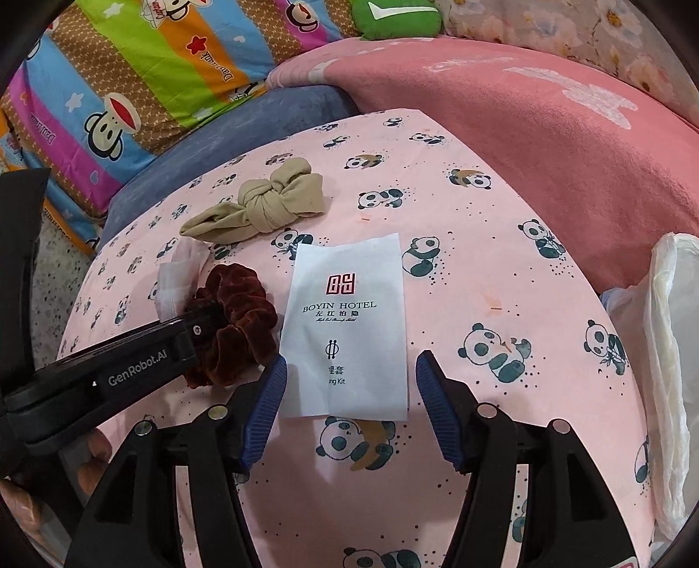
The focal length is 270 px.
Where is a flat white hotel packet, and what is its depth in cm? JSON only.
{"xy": [347, 328], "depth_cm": 13.2}
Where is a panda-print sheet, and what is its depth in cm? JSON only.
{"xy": [480, 271], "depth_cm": 13.8}
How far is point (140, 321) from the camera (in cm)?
19.0
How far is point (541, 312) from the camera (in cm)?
11.5
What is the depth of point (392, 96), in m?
0.389
